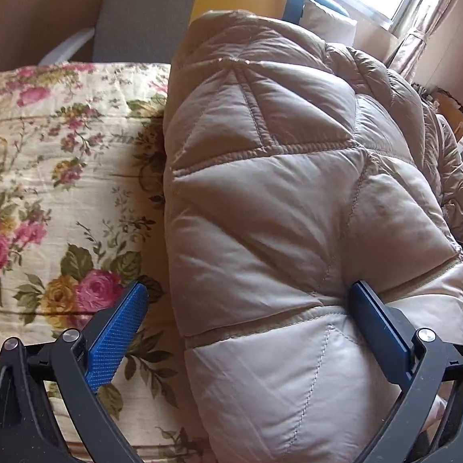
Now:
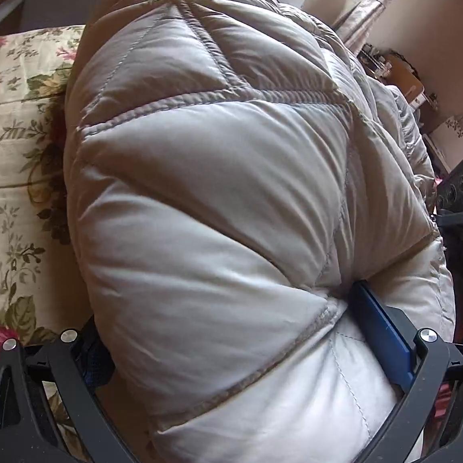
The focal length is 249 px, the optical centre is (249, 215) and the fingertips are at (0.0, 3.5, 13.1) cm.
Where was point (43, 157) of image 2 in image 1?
[152, 160]
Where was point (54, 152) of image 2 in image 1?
[161, 158]
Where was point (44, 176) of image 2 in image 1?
[153, 173]
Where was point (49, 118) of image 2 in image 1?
[154, 134]
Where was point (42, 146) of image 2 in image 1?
[150, 152]
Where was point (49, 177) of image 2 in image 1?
[158, 175]
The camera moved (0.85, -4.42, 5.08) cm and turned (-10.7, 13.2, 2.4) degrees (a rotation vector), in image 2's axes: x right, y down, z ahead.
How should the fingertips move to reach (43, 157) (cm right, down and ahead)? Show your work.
In image 1: (152, 160)
Lens distortion: too large to triangulate
Depth by eye: about 13.5 cm
Right of the camera: about -15.5 cm
Down from the camera: about -4.4 cm
From the fingertips = (right, down, depth) - fingertips = (-15.5, -4.4, 13.5) - (0.0, 3.5, 13.1) = (-15.5, -7.9, 0.4) cm
Would the fingertips close on that exact spot? no
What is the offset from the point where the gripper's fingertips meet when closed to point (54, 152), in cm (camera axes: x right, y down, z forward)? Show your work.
In image 1: (161, 158)
Lens distortion: too large to triangulate
Depth by eye: about 14.2 cm
Right of the camera: about -14.9 cm
Down from the camera: about -4.9 cm
From the fingertips = (right, down, depth) - fingertips = (-14.9, -4.9, 14.2) - (0.0, 3.5, 13.1) = (-14.9, -8.4, 1.1) cm
Would the fingertips close on that exact spot? no
